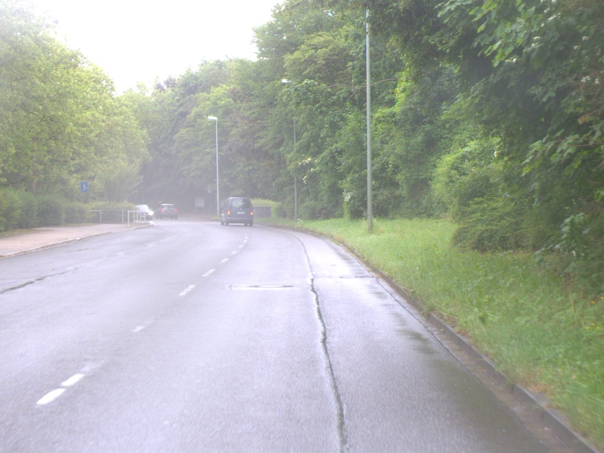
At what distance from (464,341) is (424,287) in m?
5.51

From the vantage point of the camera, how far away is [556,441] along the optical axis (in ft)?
28.5

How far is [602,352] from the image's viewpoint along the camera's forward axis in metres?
11.0

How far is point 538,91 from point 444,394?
924cm

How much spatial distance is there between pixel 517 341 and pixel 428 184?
155 feet

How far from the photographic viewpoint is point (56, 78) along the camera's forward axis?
62.0 m

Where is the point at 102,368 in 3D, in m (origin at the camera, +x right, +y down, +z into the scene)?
(-1.73, 1.22, 12.08)

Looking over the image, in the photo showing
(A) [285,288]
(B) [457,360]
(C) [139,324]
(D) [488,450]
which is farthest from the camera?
(A) [285,288]

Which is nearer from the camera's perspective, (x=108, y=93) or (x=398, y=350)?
(x=398, y=350)

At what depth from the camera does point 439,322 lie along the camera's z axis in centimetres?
1681

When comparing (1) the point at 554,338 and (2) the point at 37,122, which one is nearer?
(1) the point at 554,338

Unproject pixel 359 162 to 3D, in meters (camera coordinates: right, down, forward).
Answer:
(2.77, -3.09, 67.70)

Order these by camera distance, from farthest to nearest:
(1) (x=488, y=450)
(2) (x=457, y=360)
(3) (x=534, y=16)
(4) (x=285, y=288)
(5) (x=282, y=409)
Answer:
(4) (x=285, y=288)
(2) (x=457, y=360)
(3) (x=534, y=16)
(5) (x=282, y=409)
(1) (x=488, y=450)

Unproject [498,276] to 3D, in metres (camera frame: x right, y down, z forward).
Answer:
(2.57, 0.66, 18.25)

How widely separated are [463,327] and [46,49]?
42744mm

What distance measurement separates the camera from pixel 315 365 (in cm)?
1254

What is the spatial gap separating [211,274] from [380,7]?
9.00 metres

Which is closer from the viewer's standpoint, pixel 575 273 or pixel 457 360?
pixel 457 360

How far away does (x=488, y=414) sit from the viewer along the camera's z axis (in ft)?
32.1

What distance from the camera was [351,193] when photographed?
78300 mm

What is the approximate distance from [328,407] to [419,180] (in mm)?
49871

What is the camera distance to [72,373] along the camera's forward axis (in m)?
11.8

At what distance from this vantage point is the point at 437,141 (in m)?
58.9
